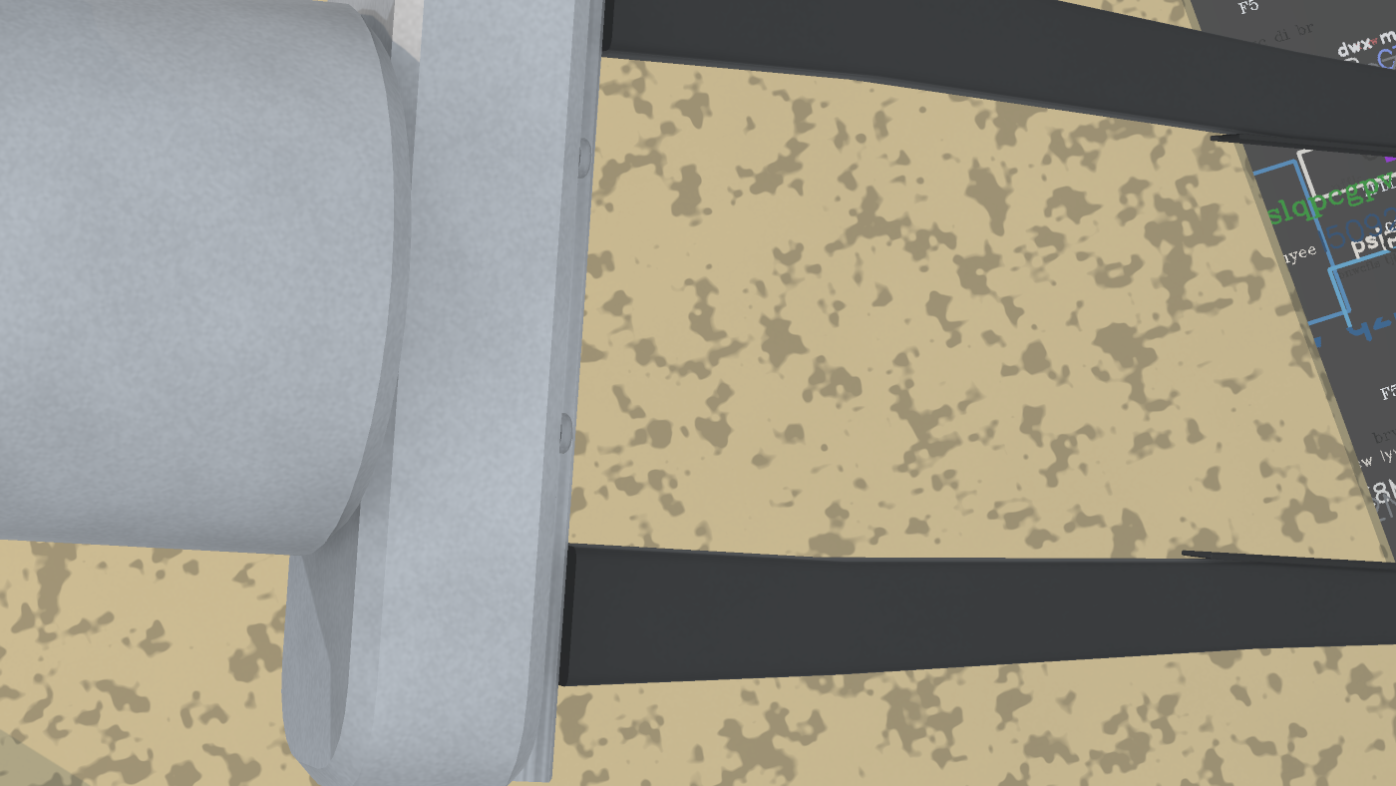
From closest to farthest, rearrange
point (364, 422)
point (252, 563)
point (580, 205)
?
point (364, 422)
point (580, 205)
point (252, 563)

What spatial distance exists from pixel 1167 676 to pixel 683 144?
13.5 centimetres

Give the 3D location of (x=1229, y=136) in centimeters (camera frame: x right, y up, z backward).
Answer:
(7.1, 3.4, -61.1)

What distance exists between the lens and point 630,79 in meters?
0.868

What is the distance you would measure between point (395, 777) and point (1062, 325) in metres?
0.319

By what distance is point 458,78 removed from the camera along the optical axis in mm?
557

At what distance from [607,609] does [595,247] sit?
28.8cm

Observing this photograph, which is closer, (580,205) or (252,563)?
(580,205)

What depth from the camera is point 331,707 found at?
56.4cm

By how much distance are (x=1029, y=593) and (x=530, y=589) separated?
0.073 m

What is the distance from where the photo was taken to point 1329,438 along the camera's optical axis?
85.3 centimetres

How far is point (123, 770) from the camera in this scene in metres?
0.837

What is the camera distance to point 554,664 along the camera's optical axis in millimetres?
579

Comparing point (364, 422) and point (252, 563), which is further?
point (252, 563)

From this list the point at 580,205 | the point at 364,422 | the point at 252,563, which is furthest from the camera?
the point at 252,563

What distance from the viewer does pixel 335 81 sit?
54.6 centimetres

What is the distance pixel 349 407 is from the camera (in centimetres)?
54.2

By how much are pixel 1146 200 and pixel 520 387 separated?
1.057ft

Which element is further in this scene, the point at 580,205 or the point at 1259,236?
the point at 1259,236

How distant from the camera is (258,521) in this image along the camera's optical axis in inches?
21.75

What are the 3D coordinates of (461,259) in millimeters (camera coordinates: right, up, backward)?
(-29, 16, -558)

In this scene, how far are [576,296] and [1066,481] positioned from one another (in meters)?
0.286

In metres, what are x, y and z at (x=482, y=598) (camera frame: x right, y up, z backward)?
(-0.026, -0.025, -0.560)
